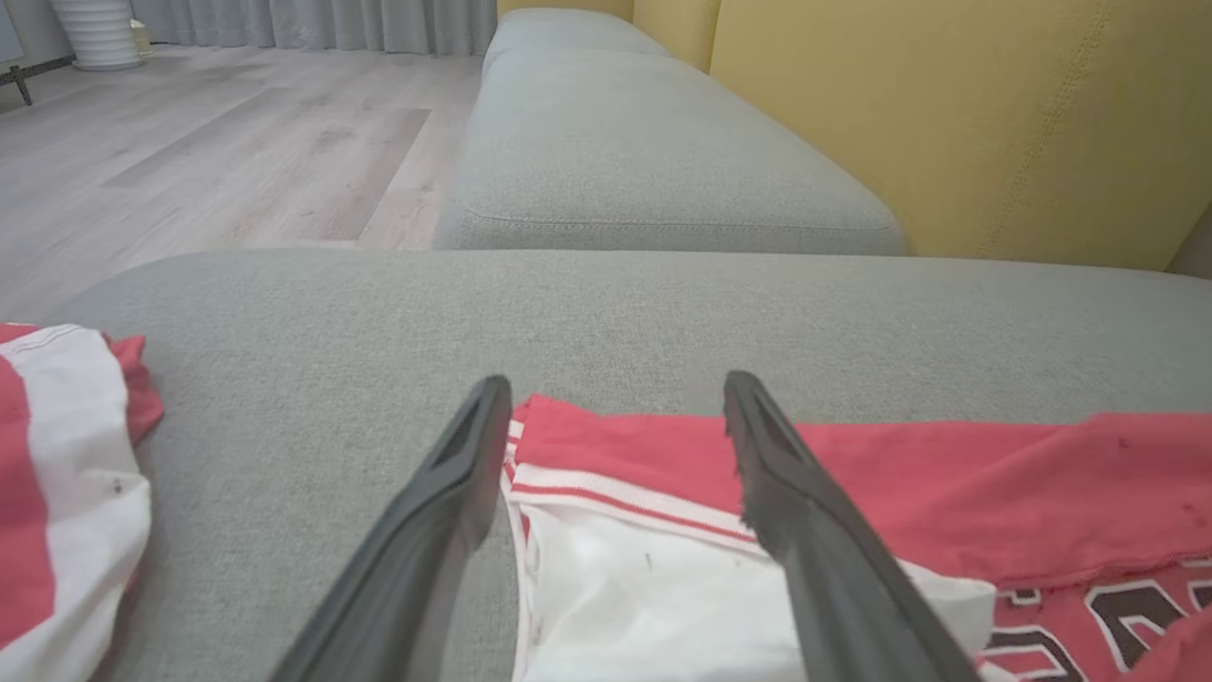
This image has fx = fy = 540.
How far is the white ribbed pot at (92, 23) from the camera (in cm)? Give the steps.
Physical size ~ 28.0 cm
Endpoints: (65, 29), (130, 15)
Size in the image = sqrt((130 - 65)**2 + (29 - 15)**2) = 66 px
Distance = focal length * physical size / size in the image = 540 * 28.0 / 66 = 229.1 cm
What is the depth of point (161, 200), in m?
1.306
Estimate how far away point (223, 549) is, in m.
0.194
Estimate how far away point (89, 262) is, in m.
1.045
